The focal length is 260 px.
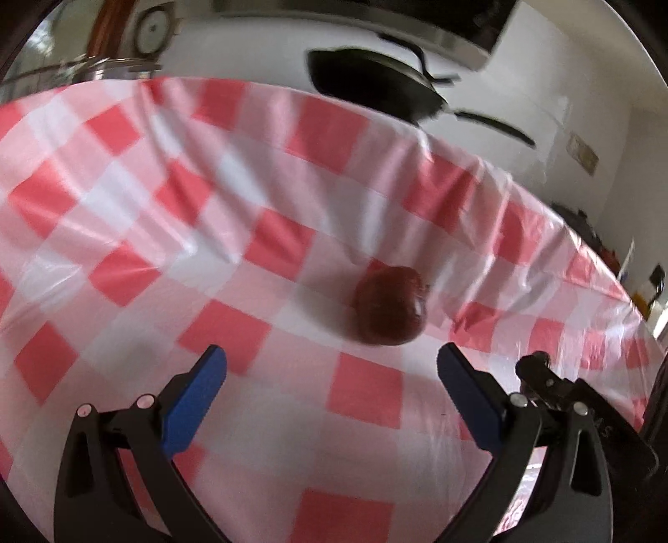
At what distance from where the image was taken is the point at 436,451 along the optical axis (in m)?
0.143

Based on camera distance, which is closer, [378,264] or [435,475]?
[435,475]

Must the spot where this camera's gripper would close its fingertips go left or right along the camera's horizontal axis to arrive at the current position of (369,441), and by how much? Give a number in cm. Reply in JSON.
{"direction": "right", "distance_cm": 2.3}

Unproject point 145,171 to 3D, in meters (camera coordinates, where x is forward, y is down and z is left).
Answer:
(0.181, -0.099, 0.178)

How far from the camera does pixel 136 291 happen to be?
0.168m

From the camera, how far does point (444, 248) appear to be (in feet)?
0.683

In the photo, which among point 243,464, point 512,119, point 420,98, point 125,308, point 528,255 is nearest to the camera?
point 243,464

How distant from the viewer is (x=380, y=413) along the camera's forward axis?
16.1cm

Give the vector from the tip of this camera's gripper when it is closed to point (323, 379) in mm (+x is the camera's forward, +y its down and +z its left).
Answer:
(41, 38, 7)

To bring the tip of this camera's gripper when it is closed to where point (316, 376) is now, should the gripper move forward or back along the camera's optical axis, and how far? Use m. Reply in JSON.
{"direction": "forward", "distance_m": 0.041}

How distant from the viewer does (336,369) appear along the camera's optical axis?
18.2 centimetres

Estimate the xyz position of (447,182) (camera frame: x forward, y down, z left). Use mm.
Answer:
(183, -75, -91)

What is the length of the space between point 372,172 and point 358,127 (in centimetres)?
3.9

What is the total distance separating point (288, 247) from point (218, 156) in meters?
0.113

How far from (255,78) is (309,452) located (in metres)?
0.925

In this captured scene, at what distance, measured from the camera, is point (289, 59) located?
58.0cm

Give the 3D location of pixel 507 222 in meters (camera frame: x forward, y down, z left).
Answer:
(0.186, -0.047, -0.152)

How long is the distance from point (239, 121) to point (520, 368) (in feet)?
0.988

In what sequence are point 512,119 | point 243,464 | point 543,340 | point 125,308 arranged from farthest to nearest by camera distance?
point 512,119
point 543,340
point 125,308
point 243,464

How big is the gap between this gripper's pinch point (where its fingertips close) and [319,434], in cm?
6.3

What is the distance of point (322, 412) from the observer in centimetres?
15.0

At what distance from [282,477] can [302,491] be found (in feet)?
0.046

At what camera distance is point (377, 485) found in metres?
0.116

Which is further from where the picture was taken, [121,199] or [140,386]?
[121,199]

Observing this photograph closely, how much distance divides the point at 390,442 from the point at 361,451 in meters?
0.023

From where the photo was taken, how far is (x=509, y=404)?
60mm

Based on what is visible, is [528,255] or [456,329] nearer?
[528,255]
